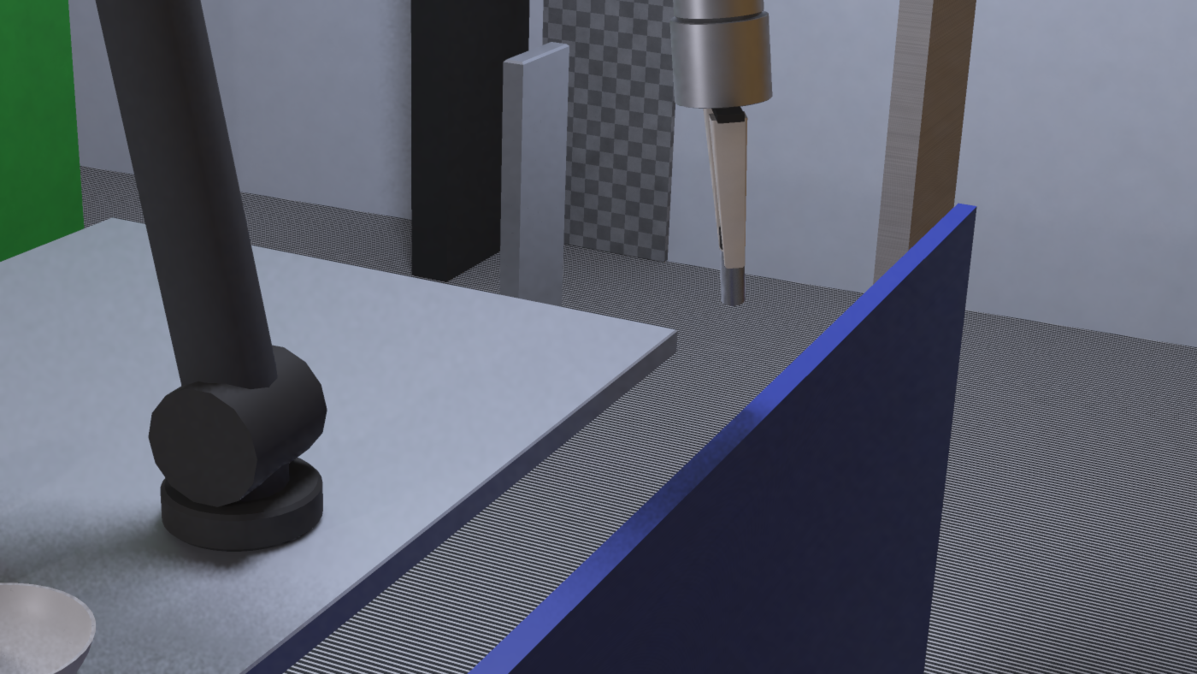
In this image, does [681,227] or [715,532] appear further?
[681,227]

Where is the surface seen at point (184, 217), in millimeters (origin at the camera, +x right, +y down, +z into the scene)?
(-339, -98, 1506)

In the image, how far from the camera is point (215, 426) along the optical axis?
1538mm

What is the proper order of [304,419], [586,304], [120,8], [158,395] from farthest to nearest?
[586,304]
[158,395]
[304,419]
[120,8]

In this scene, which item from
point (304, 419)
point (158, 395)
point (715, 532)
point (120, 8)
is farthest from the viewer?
point (158, 395)

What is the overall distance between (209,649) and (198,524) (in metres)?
0.17

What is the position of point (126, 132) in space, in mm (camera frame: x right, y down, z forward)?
(-386, -168, 1506)

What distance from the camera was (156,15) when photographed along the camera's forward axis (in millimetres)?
1461

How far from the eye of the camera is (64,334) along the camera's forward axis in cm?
202.6

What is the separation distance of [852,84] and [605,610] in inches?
126.35

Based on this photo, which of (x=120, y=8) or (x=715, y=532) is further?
(x=120, y=8)

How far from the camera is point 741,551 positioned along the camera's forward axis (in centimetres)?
139.4

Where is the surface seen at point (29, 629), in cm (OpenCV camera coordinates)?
(-43.3, 22.2, 140.2)

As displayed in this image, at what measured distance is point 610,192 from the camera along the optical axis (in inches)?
178.51

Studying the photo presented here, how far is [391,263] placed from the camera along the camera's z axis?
4465 mm

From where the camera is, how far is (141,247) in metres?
2.31

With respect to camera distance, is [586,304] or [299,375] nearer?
[299,375]

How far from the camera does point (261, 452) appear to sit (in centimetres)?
153.9

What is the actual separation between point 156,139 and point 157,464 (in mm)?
283

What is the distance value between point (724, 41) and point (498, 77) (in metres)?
3.14

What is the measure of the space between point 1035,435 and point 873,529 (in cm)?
196.1

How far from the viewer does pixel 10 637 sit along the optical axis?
1.40 m

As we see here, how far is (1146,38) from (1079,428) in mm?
892
